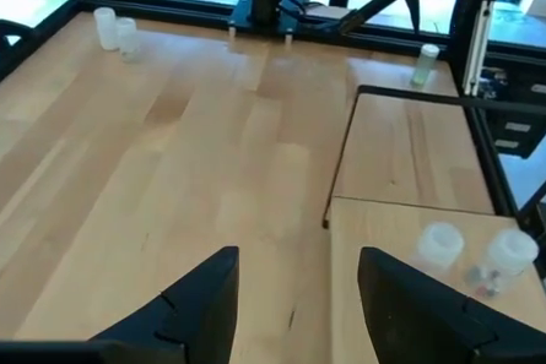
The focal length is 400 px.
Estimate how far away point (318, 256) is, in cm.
42.8
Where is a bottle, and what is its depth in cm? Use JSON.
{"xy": [513, 249], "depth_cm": 31.9}
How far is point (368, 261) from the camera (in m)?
0.100
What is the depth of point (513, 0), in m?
3.029
